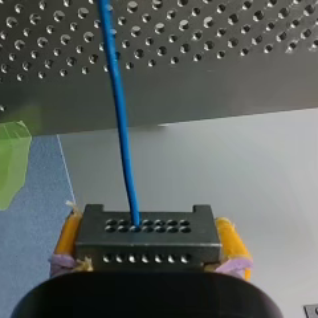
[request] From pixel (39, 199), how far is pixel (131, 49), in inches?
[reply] roughly 10.5in
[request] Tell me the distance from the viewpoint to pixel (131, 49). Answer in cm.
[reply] roughly 34.8cm
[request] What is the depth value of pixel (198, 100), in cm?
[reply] roughly 38.4cm
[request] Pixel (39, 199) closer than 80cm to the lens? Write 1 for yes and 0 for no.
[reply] 1
